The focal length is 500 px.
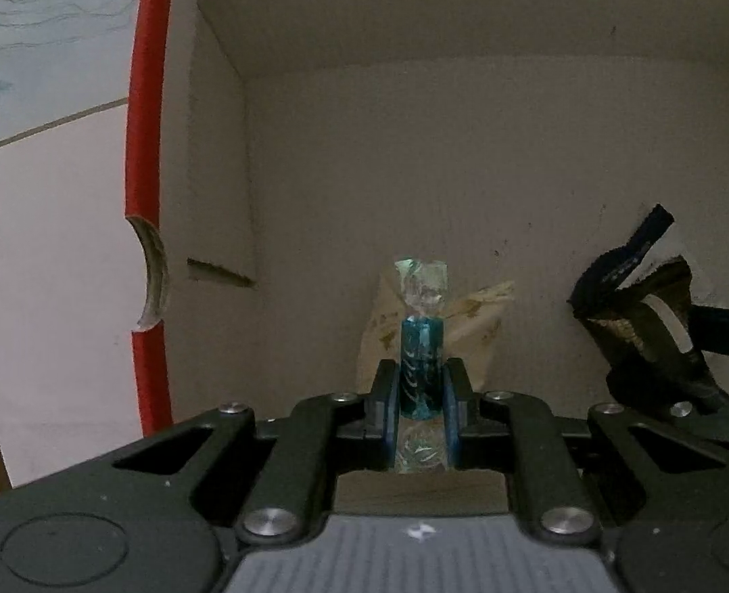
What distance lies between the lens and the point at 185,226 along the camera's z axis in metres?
0.14

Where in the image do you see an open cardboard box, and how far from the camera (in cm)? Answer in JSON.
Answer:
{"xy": [494, 3], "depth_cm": 17.6}

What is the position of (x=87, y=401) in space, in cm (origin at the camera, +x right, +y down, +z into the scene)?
(-14.2, 5.5, 22.8)

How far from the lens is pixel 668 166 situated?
0.21 meters

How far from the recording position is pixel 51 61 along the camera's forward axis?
23.5 cm

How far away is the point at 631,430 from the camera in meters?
0.08

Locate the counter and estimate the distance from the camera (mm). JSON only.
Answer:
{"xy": [54, 275], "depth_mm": 230}

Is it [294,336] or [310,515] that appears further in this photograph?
[294,336]

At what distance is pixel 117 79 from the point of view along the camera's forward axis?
232mm

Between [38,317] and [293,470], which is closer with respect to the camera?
[293,470]

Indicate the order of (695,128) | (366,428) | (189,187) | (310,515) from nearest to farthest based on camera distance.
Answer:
1. (310,515)
2. (366,428)
3. (189,187)
4. (695,128)

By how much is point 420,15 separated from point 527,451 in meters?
0.17

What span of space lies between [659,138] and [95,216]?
0.29m

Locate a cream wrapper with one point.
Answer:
[479, 320]

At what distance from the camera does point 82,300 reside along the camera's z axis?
0.752 feet

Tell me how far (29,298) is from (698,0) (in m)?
0.36

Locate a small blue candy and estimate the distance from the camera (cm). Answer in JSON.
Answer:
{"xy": [423, 361], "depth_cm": 14.0}

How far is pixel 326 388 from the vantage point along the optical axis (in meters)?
0.22

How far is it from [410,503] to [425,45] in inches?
8.19

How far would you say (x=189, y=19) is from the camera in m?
0.14

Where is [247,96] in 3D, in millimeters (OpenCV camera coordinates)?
(-56, -92, 219)
